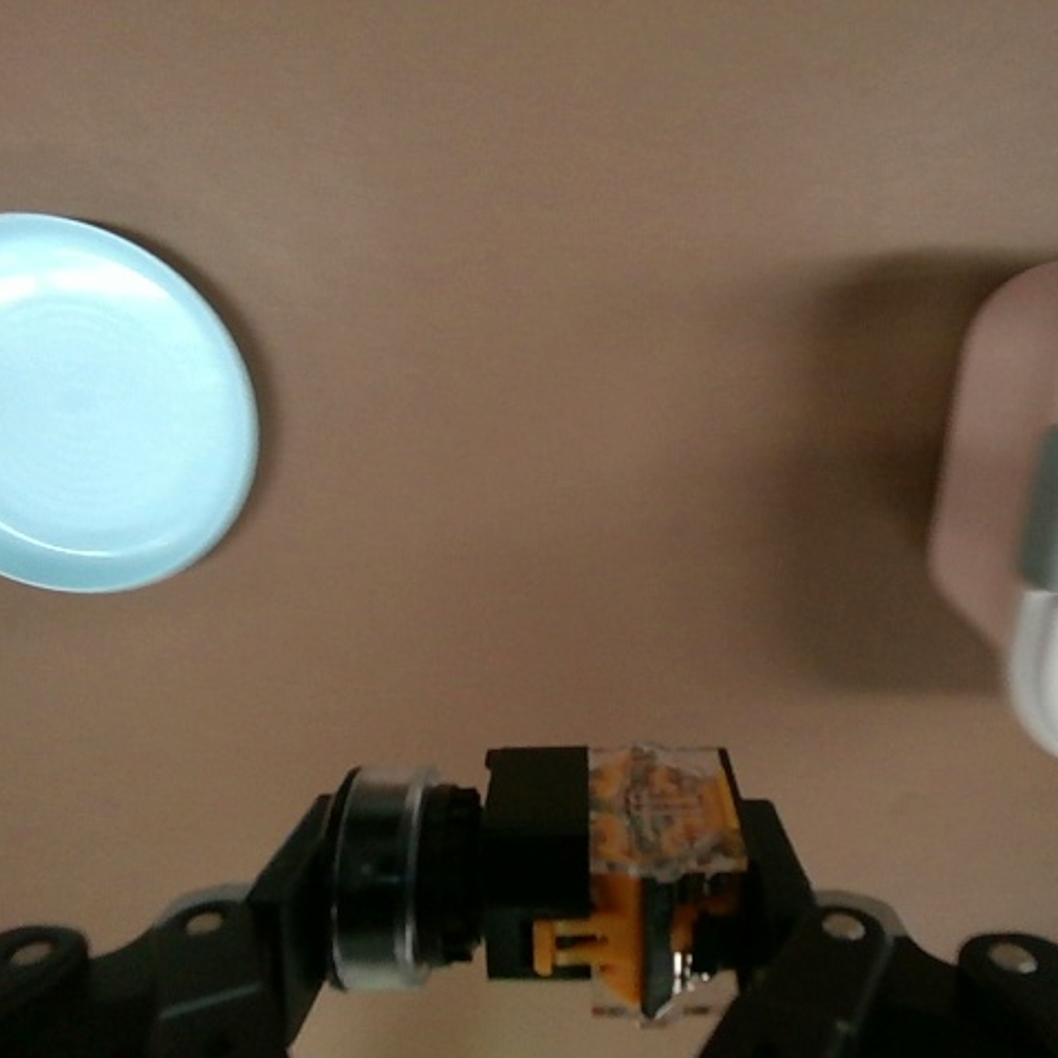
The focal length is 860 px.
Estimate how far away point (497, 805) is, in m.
0.133
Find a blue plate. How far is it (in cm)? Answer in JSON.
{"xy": [73, 417], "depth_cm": 42.7}
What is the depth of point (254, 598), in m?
0.470
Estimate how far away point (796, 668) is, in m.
0.510
